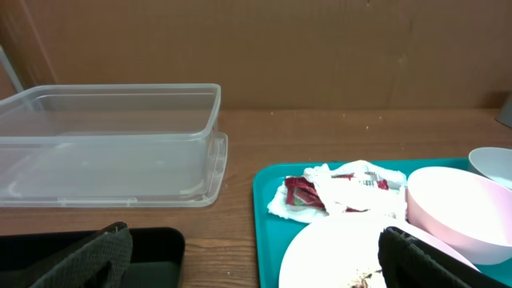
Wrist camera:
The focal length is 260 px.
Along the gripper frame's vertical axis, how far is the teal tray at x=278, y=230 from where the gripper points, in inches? down by 5.9
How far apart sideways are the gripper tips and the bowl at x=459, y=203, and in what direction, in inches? right by 10.0
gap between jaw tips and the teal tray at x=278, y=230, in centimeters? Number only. 21.7
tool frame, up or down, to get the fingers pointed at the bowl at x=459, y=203 down
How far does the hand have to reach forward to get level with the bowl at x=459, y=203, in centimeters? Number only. 18.6
